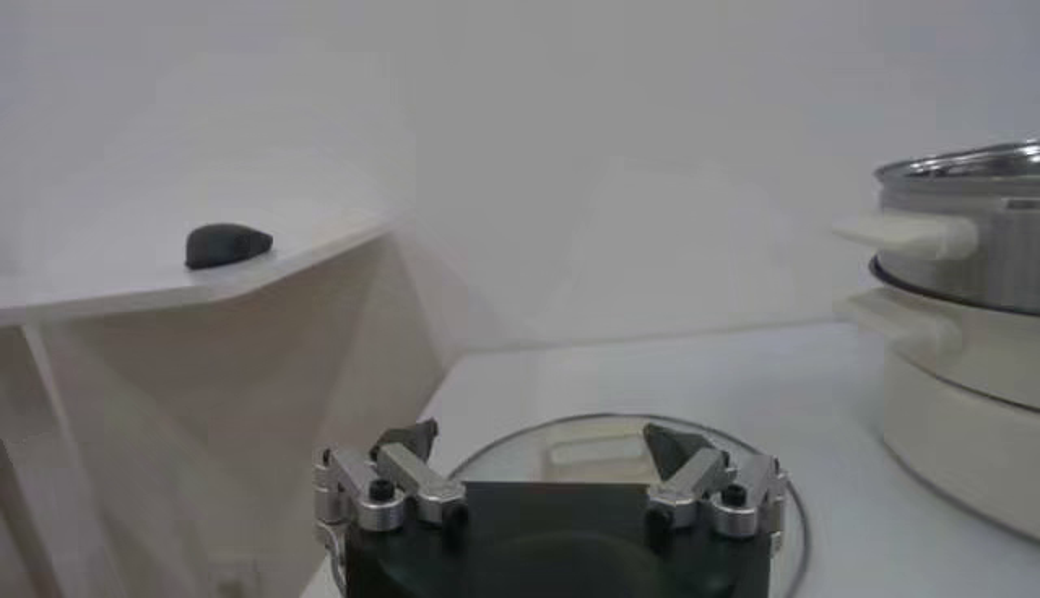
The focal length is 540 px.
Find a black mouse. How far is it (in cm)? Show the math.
Position in the image: (221, 244)
Endpoints: (185, 250), (271, 235)
Apparent span = √((271 - 185)² + (250 - 235)²) = 87 px
Physical span ≈ 8.7 cm
Distance from the camera = focal length × physical span / apparent span = 540 × 8.7 / 87 = 54.0 cm
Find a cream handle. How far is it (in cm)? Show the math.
Position in the image: (918, 236)
Endpoints: (834, 227), (976, 241)
Apparent span = √((976 - 834)² + (241 - 227)²) = 143 px
Physical span ≈ 8.9 cm
Distance from the camera = focal length × physical span / apparent span = 540 × 8.9 / 143 = 33.6 cm
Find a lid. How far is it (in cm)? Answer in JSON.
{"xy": [587, 449], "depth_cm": 50.1}
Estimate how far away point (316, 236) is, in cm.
66.8
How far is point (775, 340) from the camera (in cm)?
67.8
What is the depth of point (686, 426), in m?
0.520
